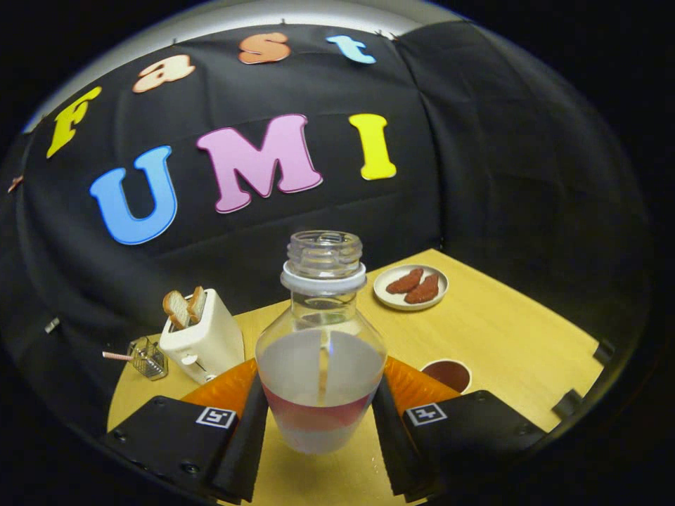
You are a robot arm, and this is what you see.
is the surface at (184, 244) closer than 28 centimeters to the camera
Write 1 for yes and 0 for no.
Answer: 0
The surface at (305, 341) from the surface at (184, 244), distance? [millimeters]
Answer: 678 millimeters.
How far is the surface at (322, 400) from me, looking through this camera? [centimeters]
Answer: 7.9 centimeters.
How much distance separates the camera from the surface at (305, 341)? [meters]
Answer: 0.086 meters.
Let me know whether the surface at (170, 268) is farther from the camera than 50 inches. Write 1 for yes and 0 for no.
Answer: 0
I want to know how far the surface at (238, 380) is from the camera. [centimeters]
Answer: 9.3 centimeters.
